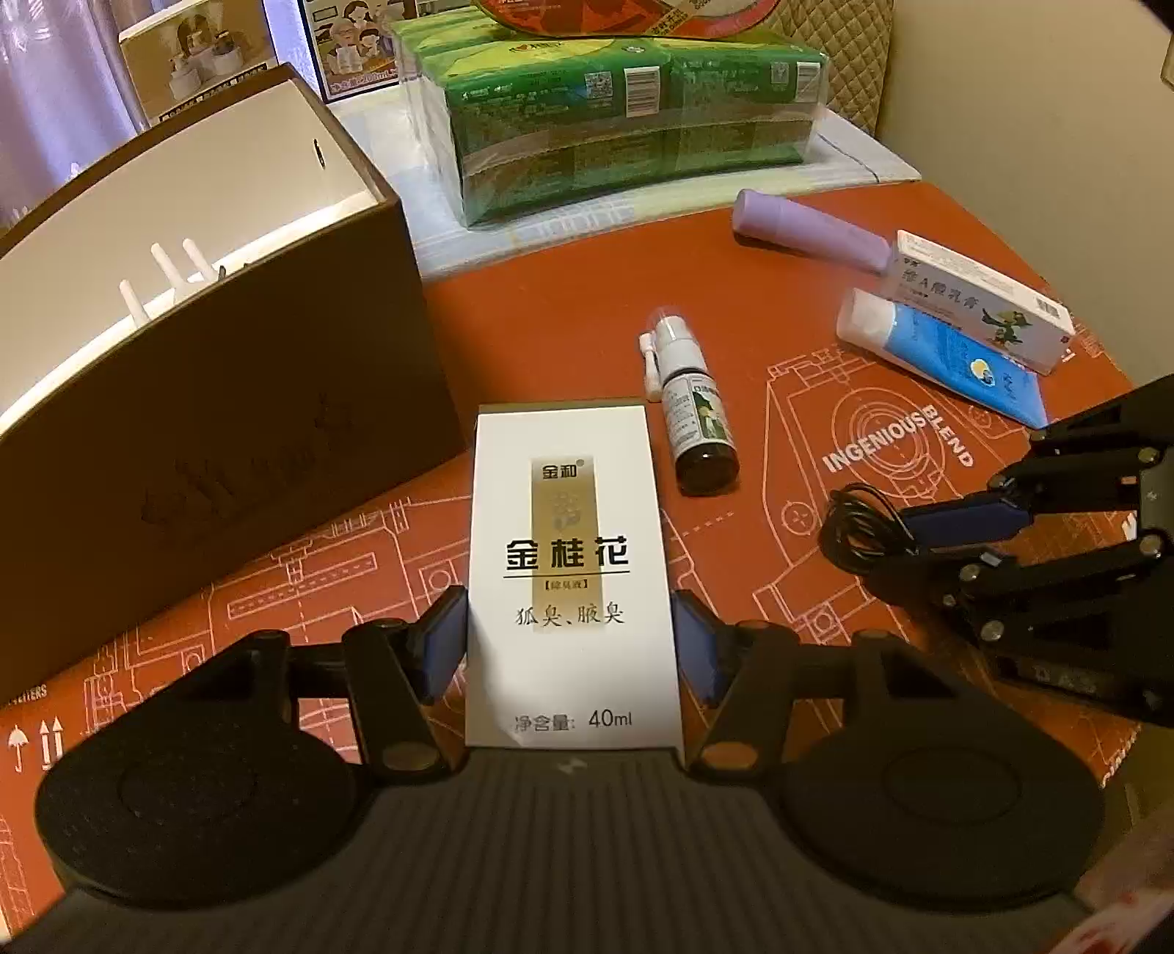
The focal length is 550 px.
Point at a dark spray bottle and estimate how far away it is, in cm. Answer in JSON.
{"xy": [690, 410], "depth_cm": 20.4}
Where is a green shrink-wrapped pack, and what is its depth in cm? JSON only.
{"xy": [624, 118], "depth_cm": 27.3}
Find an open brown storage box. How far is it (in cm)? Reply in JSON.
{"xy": [219, 410], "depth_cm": 13.9}
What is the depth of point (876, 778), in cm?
5.0
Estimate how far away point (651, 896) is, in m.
0.039
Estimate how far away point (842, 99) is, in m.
0.671
